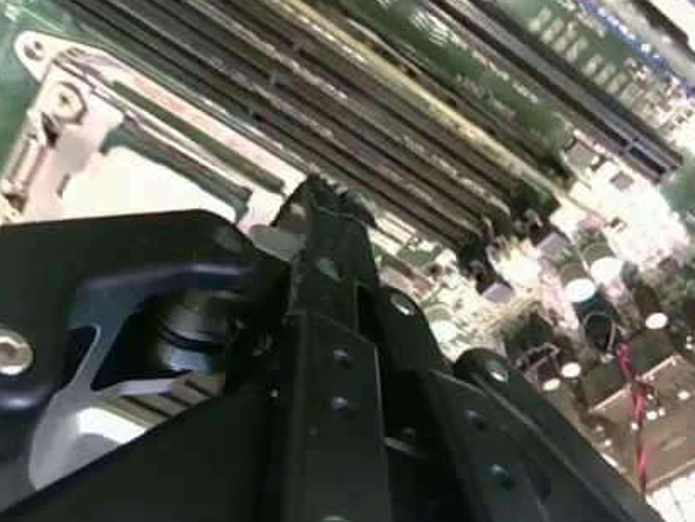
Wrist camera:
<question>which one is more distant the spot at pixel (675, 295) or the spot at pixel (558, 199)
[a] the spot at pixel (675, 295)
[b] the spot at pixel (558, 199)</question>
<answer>[a]</answer>
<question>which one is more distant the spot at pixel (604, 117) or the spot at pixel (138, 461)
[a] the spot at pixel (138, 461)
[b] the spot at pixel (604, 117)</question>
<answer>[b]</answer>
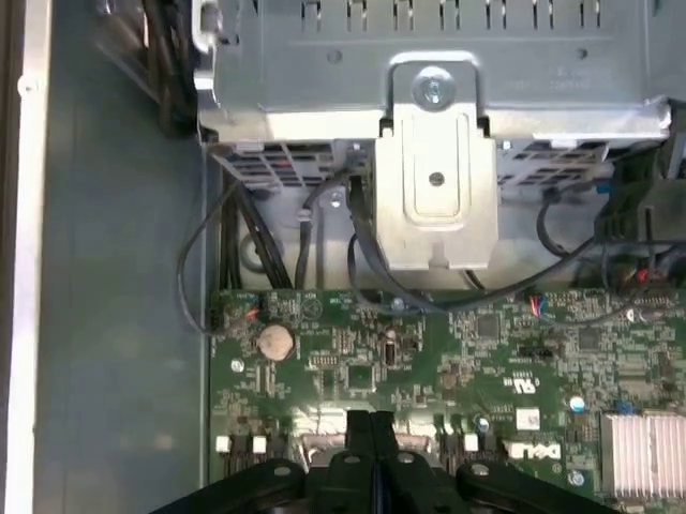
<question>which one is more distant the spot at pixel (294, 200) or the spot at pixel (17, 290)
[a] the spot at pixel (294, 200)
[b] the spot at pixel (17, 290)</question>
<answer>[a]</answer>
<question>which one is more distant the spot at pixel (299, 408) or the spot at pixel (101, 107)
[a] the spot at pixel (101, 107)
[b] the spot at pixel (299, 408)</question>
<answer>[b]</answer>
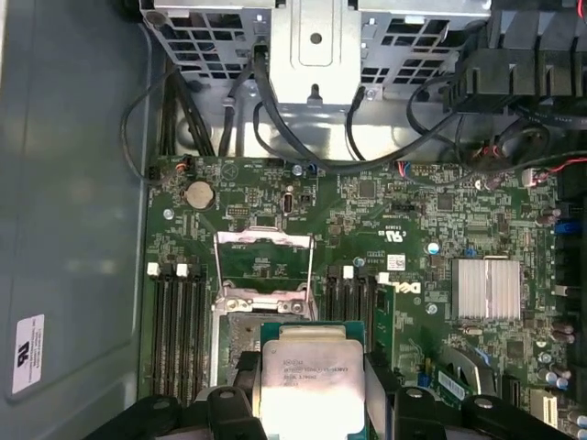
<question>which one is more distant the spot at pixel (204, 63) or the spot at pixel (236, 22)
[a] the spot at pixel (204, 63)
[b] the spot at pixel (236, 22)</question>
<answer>[a]</answer>
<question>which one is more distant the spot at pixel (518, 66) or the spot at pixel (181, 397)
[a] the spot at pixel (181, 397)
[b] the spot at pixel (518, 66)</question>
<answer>[a]</answer>
